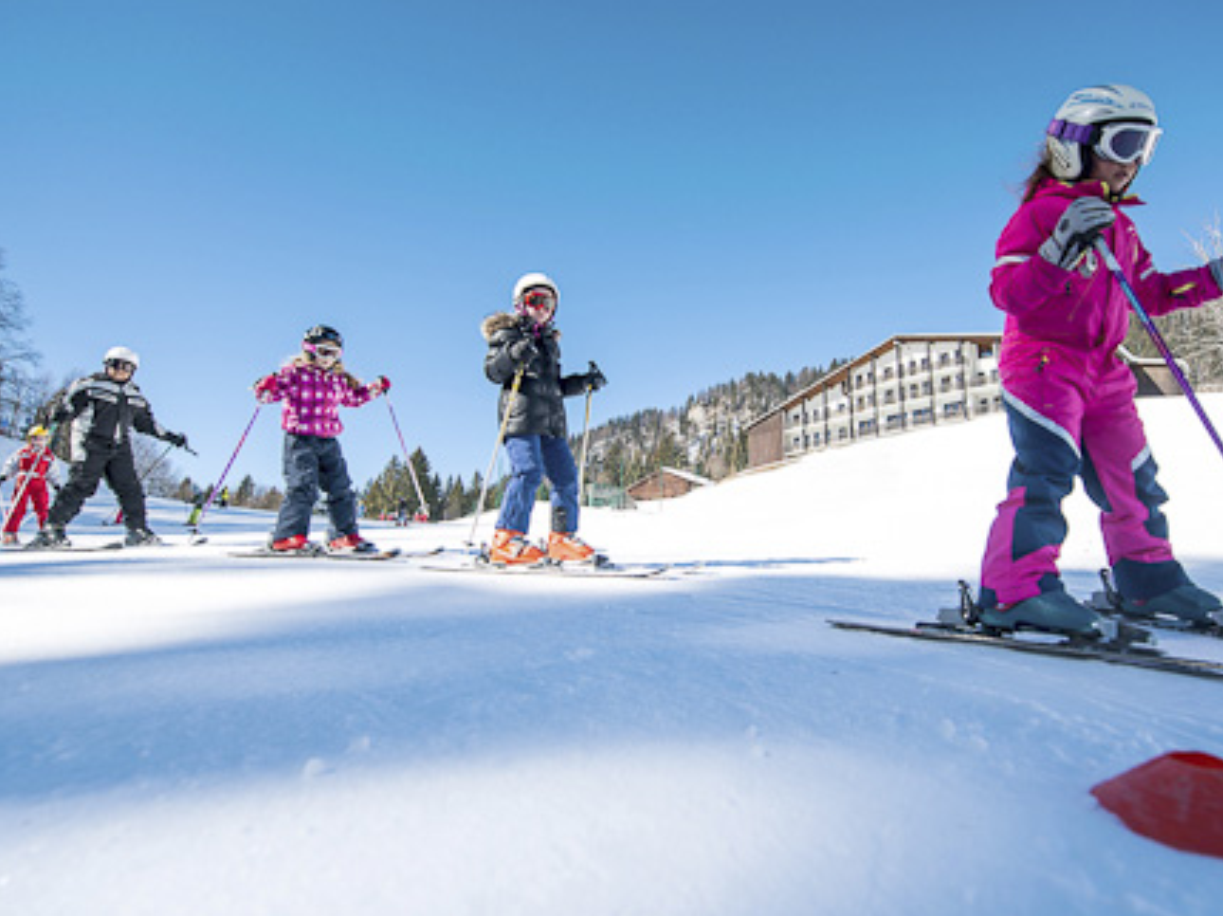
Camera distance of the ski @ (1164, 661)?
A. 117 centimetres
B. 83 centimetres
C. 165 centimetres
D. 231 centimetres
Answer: A
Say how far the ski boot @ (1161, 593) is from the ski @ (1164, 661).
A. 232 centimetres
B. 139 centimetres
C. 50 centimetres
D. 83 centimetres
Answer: C
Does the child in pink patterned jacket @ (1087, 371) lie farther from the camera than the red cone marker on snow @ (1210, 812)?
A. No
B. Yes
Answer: B
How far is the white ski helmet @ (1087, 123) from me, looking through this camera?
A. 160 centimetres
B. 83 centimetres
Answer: A
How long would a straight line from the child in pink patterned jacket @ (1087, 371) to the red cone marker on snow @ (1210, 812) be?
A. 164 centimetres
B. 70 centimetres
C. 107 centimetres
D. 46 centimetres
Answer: C
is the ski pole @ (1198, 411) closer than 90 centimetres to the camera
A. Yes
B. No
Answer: B
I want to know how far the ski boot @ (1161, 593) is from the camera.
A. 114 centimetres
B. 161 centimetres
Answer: B
